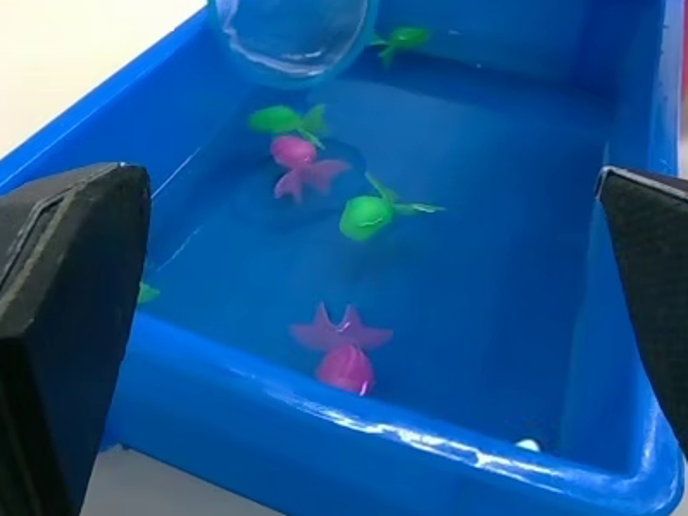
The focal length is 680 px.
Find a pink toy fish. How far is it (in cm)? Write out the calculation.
Position in the image: (292, 152)
Endpoints: (287, 168), (349, 168)
Size in pixels = 349 - 287 = 62 px
Real size ≈ 2.7 cm
Distance = focal length × real size / size in pixels = 680 × 2.7 / 62 = 29.6 cm
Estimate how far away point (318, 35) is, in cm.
29.4
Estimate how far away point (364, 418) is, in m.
0.14
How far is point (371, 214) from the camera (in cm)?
26.8
